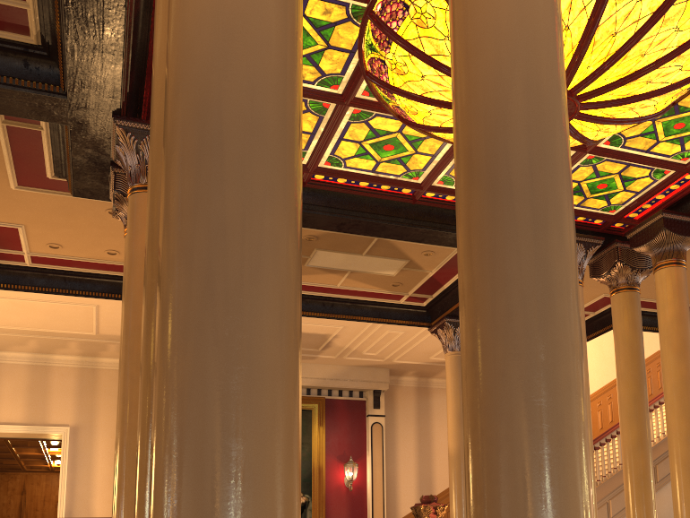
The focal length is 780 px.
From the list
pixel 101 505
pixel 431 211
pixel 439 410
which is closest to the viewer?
pixel 431 211

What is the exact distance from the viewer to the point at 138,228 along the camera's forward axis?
6.95 m

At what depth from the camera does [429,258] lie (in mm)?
10651

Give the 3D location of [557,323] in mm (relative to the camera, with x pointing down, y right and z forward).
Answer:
(169, 576, 2083)

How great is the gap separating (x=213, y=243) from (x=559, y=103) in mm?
1126

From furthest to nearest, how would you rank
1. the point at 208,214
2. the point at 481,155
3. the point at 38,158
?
1. the point at 38,158
2. the point at 481,155
3. the point at 208,214

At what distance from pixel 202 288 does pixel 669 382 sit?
7.49 meters

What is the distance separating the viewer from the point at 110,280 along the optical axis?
1119 centimetres

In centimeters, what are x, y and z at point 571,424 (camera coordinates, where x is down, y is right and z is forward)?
(43, 60, 199)

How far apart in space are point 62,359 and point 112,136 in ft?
29.7

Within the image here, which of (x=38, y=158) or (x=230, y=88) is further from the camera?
(x=38, y=158)

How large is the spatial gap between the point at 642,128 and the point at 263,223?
260 inches

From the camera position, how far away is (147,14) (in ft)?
20.9

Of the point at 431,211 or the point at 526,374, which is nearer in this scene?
the point at 526,374

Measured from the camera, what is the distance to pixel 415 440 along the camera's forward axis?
655 inches

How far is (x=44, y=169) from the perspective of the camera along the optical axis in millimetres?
8572

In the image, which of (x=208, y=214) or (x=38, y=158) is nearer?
(x=208, y=214)

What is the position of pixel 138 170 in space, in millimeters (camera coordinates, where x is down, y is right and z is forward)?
(-703, -1744, 7127)

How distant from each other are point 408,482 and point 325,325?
188 inches

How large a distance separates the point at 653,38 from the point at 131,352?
4.60m

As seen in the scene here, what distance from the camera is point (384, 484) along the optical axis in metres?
15.7

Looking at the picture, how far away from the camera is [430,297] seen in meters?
12.0

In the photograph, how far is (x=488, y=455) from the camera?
78.3 inches
